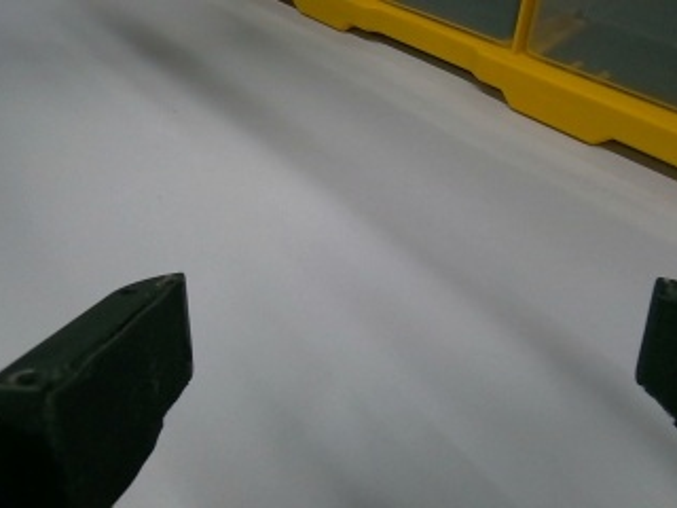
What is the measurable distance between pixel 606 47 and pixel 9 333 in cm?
27.9

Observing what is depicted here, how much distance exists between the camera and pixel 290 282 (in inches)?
7.20

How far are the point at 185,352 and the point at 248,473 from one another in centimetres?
7.1

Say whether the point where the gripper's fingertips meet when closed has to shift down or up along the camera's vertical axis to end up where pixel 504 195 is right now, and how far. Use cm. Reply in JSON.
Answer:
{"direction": "up", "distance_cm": 3.3}

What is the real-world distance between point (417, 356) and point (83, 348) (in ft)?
0.372

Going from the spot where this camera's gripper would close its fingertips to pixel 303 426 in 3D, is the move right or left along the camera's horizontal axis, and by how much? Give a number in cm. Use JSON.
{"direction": "left", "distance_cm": 2.7}

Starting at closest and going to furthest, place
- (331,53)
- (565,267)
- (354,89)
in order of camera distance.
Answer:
(565,267), (354,89), (331,53)

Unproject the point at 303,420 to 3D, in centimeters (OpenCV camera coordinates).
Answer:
(-1.1, 5.3, 14.7)

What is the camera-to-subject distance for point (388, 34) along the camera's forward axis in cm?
29.4

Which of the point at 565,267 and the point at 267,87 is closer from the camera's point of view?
the point at 565,267

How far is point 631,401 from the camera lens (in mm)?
139

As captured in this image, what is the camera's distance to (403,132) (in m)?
0.241

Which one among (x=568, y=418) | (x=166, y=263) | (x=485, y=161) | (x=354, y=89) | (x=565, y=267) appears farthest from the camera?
(x=354, y=89)

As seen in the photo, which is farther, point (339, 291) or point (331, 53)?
point (331, 53)

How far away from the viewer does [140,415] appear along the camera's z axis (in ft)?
0.240

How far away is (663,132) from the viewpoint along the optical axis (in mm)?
192

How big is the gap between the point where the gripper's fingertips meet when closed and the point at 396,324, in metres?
0.058

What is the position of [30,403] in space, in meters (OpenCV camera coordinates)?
(-0.036, 0.018, 0.057)

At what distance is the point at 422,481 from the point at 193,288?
4.36 inches

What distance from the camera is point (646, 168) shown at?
0.208 meters

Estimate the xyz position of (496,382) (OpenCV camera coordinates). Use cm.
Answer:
(5.2, 4.2, 14.8)

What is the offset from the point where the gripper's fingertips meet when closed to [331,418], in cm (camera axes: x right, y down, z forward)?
(-1.8, 4.6, 3.5)

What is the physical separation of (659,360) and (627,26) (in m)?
0.179

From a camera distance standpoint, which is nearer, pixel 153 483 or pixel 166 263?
pixel 153 483

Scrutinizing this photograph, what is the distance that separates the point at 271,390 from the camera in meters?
0.154

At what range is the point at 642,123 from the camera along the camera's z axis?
7.75 inches

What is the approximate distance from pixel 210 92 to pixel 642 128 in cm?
23.4
